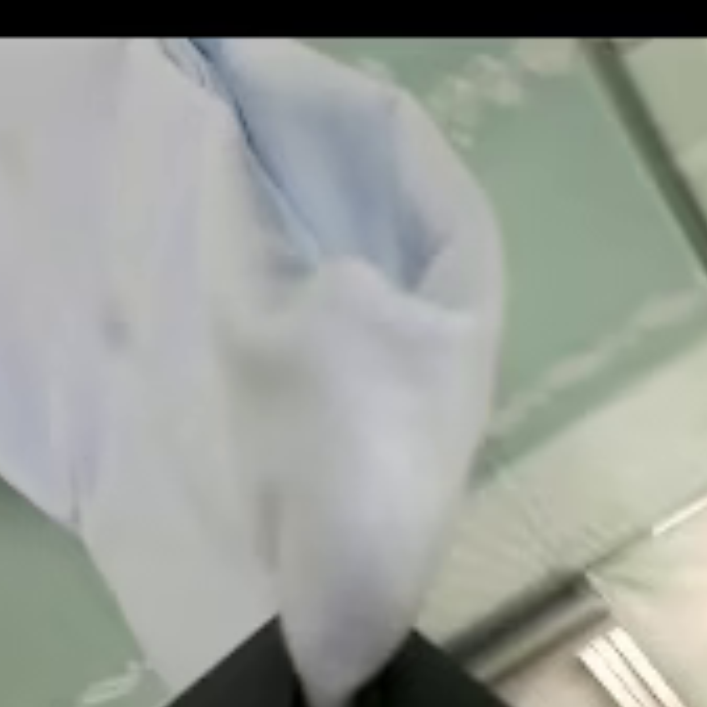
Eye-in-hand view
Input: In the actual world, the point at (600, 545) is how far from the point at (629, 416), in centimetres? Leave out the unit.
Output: 5.3
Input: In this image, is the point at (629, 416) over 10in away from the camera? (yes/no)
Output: Yes
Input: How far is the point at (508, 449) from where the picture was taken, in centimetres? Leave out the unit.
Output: 36.2
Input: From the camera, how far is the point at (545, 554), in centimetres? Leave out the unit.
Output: 37.2
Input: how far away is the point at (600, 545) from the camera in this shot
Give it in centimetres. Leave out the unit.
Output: 37.2
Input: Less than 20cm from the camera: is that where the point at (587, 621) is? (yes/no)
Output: No
